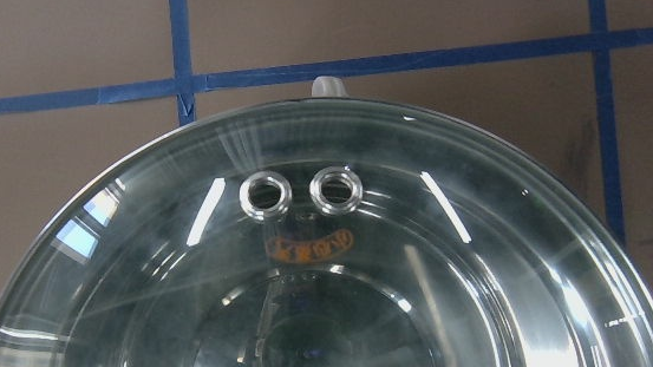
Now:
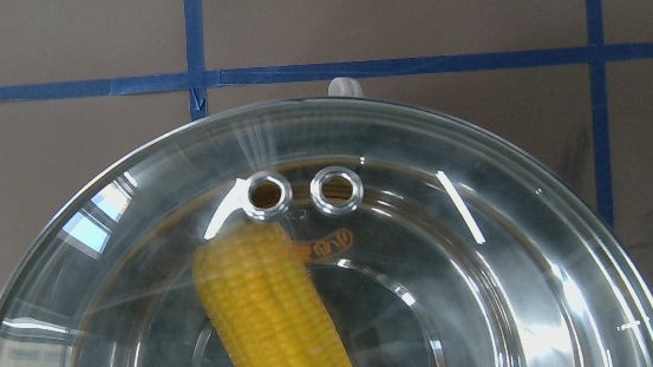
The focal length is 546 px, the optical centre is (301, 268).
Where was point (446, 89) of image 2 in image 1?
[442, 84]
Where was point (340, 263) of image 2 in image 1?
[334, 269]
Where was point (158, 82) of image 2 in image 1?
[146, 88]
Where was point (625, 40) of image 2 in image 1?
[630, 26]
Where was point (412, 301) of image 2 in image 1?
[409, 307]
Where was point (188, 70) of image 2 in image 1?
[175, 75]
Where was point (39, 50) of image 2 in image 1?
[27, 61]
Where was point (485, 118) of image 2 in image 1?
[483, 113]
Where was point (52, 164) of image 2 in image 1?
[43, 175]
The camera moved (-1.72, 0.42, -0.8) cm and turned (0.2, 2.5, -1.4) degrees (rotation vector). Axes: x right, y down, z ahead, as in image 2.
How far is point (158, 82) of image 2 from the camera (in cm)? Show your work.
Same point in image 1: (146, 88)
Lens distortion: small
With the camera's turn undone = (146, 88) rotated by (-0.2, -2.5, 1.4) degrees = (125, 84)
Parallax in x = 125 - 158 = -33 px
Pixels from centre = 125 - 301 = -176 px
Depth = (focal length * move right - pixels from centre * move ahead) / parallax = (546 * (-1.72) - (-176) * (-0.8)) / (-33) = (-939.12 - 140.8) / (-33) = -1079.92 / (-33) = 32.7 cm
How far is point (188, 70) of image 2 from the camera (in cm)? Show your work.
Same point in image 1: (175, 75)
Lens distortion: small
With the camera's turn undone = (175, 75) rotated by (-0.2, -2.5, 1.4) degrees = (155, 72)
Parallax in x = 155 - 188 = -33 px
Pixels from centre = 155 - 301 = -146 px
Depth = (focal length * move right - pixels from centre * move ahead) / parallax = (546 * (-1.72) - (-146) * (-0.8)) / (-33) = (-939.12 - 116.8) / (-33) = -1055.92 / (-33) = 32.0 cm
